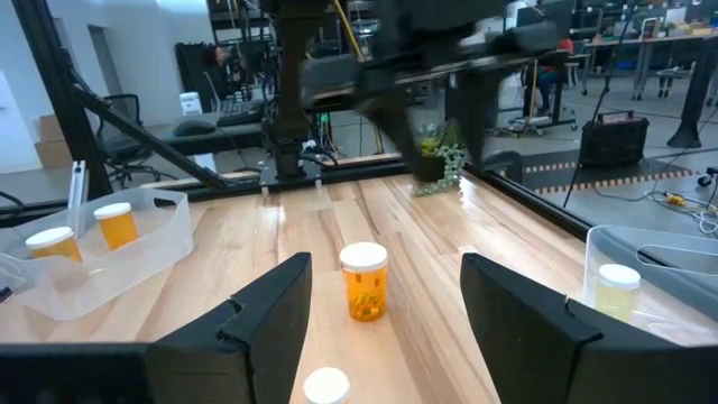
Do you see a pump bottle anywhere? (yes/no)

No.

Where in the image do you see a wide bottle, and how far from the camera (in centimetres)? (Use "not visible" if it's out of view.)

column 364, row 279, 34.0 centimeters

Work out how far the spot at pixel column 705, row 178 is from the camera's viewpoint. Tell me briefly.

The spot at pixel column 705, row 178 lies at roughly 267.8 centimeters from the camera.

